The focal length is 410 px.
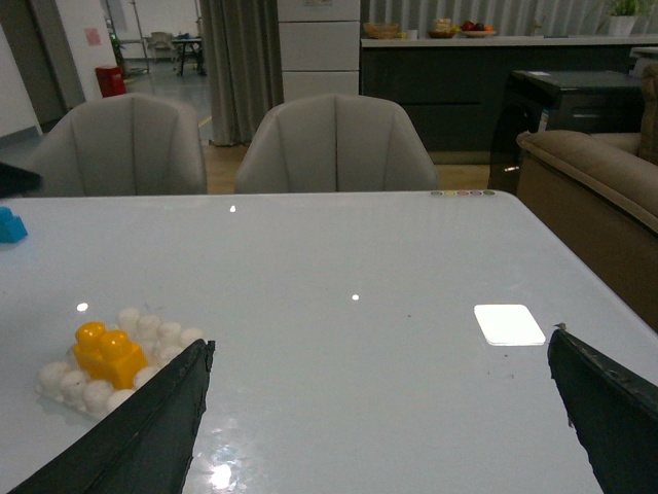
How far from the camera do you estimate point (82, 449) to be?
6.6 cm

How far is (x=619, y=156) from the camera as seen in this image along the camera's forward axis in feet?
3.913

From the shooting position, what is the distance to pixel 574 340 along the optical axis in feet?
0.303

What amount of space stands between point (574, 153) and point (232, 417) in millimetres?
1365

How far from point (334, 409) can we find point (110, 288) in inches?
15.41

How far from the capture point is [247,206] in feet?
2.790

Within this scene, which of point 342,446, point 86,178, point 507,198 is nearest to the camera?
point 342,446

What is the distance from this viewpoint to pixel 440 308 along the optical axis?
54.2cm

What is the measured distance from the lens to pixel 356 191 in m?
0.982

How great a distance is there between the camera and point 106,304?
564mm

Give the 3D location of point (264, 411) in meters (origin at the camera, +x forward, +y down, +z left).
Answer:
(0.404, 0.158, 0.064)

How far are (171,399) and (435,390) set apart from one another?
38.9 centimetres

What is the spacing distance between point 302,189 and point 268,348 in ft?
1.853

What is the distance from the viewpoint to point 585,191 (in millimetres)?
1244

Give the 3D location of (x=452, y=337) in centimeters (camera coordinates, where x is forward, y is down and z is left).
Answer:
(49.4, 10.3, -14.9)

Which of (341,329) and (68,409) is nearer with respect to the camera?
(68,409)

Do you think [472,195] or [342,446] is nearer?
[342,446]

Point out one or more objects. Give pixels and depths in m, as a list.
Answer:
- sofa (591, 196): 1.218 m
